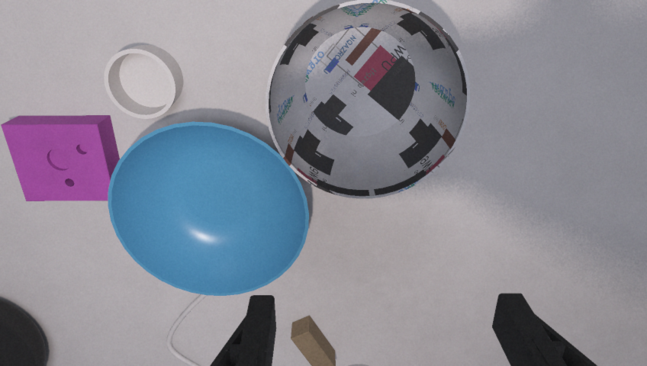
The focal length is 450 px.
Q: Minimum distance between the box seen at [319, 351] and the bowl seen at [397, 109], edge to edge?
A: 19.4cm
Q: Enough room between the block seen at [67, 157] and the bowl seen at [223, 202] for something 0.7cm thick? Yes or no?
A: yes
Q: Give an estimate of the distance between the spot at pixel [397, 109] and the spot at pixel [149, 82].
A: 21.2cm
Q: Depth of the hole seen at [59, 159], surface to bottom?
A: 0.4cm
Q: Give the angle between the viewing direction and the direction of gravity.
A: 26°
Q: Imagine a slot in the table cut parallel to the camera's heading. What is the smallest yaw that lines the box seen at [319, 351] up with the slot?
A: 29°
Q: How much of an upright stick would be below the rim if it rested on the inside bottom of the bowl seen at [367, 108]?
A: 7.1cm
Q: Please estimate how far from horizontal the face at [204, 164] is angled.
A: 1°
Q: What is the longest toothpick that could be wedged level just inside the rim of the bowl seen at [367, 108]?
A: 14.0cm
